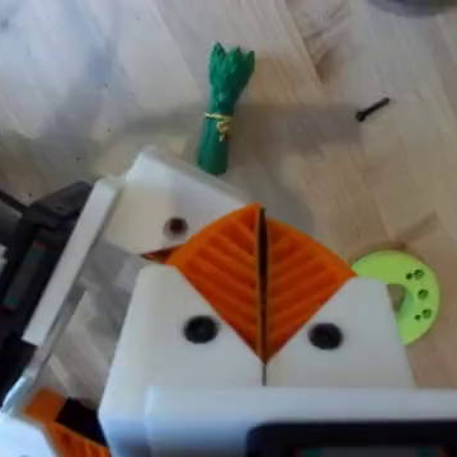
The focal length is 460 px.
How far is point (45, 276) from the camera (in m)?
0.184
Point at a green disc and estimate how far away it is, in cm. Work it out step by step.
Location: (391, 267)
Endpoints: (380, 252), (431, 325)
Span in the image = √((431 - 380)² + (325 - 252)²) = 89 px
Actual span ≈ 8.2 cm
Distance from the camera = focal length · actual span / span in the image = 460 · 8.2 / 89 = 42.4 cm
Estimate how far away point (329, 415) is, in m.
0.096
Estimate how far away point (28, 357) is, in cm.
21.0
